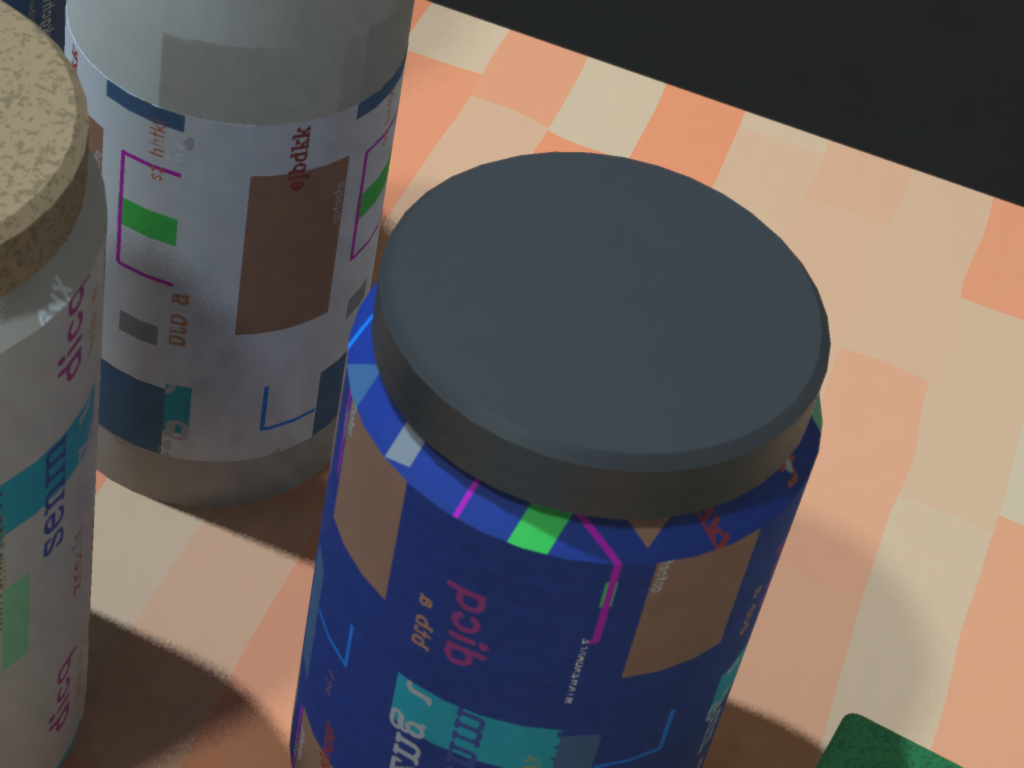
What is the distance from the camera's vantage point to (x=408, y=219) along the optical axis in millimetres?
379

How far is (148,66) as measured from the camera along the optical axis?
0.424m

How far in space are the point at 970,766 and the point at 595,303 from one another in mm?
172

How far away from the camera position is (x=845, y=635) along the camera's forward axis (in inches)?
20.02

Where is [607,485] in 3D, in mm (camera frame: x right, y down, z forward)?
(15, 16, 352)

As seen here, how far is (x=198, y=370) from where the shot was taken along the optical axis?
47.5cm

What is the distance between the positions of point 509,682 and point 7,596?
8.6 centimetres

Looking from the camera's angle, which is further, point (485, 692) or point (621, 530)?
point (485, 692)

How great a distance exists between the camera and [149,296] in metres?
0.463

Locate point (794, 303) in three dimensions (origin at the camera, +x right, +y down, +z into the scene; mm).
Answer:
(47, -13, 379)

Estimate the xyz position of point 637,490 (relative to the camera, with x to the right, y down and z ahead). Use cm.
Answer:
(1.9, 1.6, 35.3)

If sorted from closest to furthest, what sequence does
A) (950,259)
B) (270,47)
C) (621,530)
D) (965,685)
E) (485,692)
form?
(621,530) → (485,692) → (270,47) → (965,685) → (950,259)

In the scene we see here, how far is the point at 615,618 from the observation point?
0.370 meters

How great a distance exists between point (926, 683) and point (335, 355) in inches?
5.80

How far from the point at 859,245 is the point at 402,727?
0.249 meters

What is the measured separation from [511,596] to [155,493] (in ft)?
0.514

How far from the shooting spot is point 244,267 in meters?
0.455

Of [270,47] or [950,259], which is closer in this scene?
[270,47]

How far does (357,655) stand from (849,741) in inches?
3.92

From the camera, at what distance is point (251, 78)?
42.2 centimetres

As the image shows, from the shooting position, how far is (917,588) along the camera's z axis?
52.2cm

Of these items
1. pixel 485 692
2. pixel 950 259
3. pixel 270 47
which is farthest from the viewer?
pixel 950 259
